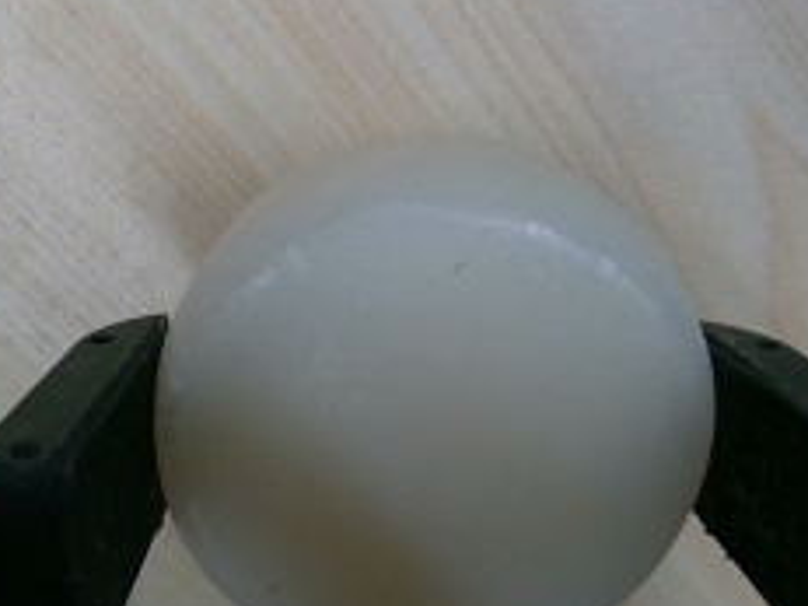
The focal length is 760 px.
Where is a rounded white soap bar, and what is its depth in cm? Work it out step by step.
Position in the image: (435, 397)
Opposite edges: (159, 406), (711, 406)
Size in pixels = 711 - 159 = 552 px
Actual size: about 6.0 cm
Distance from the camera = focal length * actual size / size in pixels = 760 * 6.0 / 552 = 8.3 cm
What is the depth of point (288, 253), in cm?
7.6
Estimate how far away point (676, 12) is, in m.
0.122
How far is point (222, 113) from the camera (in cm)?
12.3
